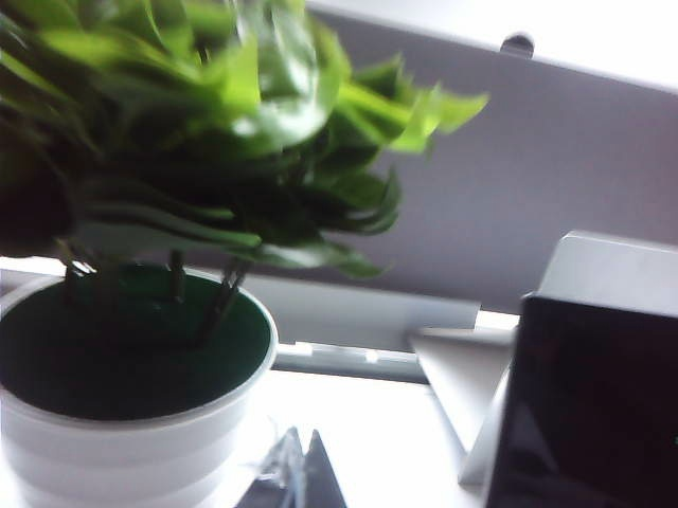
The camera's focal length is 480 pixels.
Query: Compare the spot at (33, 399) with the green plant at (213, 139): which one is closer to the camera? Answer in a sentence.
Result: Depth-wise, of the spot at (33, 399) and the green plant at (213, 139), the nearer is the green plant at (213, 139).
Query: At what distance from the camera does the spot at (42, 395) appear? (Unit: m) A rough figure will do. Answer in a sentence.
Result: In this image, the depth of the spot at (42, 395) is roughly 0.23 m.
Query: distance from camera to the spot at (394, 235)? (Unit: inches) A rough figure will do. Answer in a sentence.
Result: Looking through the camera, the spot at (394, 235) is about 22 in away.
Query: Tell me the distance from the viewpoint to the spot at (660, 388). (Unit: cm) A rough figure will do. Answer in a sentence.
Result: The spot at (660, 388) sits 24 cm from the camera.
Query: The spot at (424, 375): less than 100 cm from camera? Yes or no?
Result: Yes
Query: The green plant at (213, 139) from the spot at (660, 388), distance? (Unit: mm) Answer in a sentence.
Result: Measured point to point, the green plant at (213, 139) and the spot at (660, 388) are 242 mm apart.
